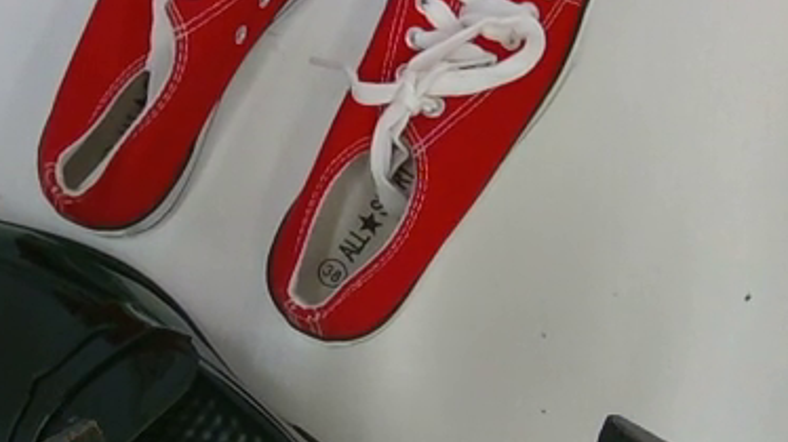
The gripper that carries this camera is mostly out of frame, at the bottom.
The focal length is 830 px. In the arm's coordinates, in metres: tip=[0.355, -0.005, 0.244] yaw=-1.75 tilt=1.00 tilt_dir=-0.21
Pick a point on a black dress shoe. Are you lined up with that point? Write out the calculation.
Black dress shoe: at (89, 394)
Spot straight below the gripper: (329, 435)
Offset right in the image ≈ -0.087 m
Offset up in the image ≈ 0.015 m
Image right, in the arm's axes = (cos(yaw), sin(yaw)) = (cos(-1.75), sin(-1.75)) = (-0.178, -0.984)
Image up, in the arm's axes = (-sin(yaw), cos(yaw)) = (0.984, -0.178)
Move = offset right * image right + offset up * image up = -0.087 * (-0.178, -0.984) + 0.015 * (0.984, -0.178) = (0.030, 0.083) m
Goal = tip + move = (0.355, -0.005) + (0.030, 0.083) = (0.385, 0.078) m
Distance to move = sqrt(0.030^2 + 0.083^2) = 0.088 m
Lined up (within 0.02 m)? 0.088 >= 0.02, so no
